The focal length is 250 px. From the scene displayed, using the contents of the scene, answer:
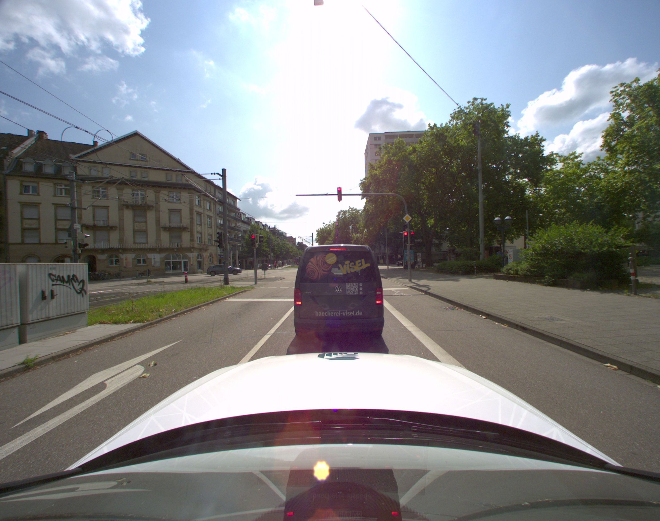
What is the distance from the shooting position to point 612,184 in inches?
1255

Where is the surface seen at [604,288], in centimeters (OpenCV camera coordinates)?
(937, 102, 859)

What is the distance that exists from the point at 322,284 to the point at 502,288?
8975 mm

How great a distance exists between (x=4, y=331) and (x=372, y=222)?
34.0 meters

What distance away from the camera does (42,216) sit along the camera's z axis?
36.8m

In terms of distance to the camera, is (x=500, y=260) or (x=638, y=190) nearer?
(x=500, y=260)

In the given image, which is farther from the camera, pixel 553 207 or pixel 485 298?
pixel 553 207

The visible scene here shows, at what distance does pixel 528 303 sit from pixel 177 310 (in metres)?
9.98

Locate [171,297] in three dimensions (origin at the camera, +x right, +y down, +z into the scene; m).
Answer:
(-5.99, 1.39, 9.07)

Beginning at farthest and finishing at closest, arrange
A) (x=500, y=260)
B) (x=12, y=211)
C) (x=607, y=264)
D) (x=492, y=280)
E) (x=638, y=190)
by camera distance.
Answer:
(x=12, y=211) > (x=638, y=190) > (x=500, y=260) > (x=492, y=280) > (x=607, y=264)

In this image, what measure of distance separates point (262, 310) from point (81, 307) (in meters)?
3.99

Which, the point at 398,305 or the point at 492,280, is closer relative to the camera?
the point at 398,305

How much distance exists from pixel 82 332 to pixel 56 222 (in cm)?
4938

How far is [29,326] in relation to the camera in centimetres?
454

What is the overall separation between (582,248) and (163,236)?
51.5 metres

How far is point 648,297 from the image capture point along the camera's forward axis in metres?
6.74

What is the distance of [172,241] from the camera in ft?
143

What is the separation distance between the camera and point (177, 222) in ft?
144

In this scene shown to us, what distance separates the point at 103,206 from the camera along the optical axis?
39.6 metres

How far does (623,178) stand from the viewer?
1191 inches

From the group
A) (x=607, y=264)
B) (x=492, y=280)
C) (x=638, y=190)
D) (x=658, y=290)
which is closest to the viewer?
(x=658, y=290)

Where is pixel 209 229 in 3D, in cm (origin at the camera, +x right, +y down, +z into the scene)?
(-2569, -602, 5082)

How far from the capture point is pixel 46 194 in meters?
37.0
